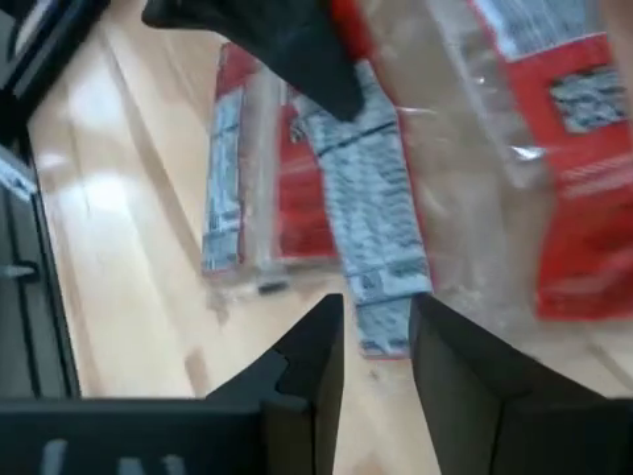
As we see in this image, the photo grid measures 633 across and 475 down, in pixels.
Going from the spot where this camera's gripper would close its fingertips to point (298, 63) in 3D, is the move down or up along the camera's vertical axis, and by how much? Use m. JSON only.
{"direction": "up", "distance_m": 0.082}

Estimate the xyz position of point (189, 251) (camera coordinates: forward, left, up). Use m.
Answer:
(0.278, 0.082, -0.009)

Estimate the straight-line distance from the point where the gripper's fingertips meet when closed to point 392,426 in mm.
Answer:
90

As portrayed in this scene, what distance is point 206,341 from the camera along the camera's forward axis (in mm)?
249

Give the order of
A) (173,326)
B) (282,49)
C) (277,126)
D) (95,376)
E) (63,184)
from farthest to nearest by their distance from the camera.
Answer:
(63,184) > (95,376) > (173,326) > (277,126) > (282,49)

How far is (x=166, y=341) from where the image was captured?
0.270 m

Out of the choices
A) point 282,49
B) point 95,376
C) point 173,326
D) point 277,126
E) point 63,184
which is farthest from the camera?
point 63,184

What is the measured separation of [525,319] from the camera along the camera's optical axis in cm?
15.5

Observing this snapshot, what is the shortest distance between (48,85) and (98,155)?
17.6 cm

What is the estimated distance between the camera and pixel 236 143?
0.247 meters

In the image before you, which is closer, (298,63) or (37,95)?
(298,63)

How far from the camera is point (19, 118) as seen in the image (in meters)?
0.501

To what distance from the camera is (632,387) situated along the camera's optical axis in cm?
13.2

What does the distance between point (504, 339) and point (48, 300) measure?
0.367m

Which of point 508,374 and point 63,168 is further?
point 63,168

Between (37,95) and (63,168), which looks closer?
(63,168)

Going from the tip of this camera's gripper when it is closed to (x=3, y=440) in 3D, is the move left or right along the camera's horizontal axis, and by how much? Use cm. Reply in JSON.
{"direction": "left", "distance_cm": 4.1}

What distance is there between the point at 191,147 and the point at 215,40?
86 mm

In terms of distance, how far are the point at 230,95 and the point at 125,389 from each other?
7.85 inches

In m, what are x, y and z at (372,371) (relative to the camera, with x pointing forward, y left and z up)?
(0.185, -0.025, -0.059)

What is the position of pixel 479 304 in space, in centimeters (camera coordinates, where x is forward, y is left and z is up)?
(16.3, -6.3, -2.6)

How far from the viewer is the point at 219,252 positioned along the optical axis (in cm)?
24.6

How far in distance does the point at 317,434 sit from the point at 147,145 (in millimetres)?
324

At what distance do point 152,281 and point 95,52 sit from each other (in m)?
0.295

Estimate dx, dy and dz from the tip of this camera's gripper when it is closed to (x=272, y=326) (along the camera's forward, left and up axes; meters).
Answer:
(0.115, 0.039, -0.027)

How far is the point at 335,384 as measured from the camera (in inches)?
3.30

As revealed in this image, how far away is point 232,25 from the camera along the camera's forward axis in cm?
15.4
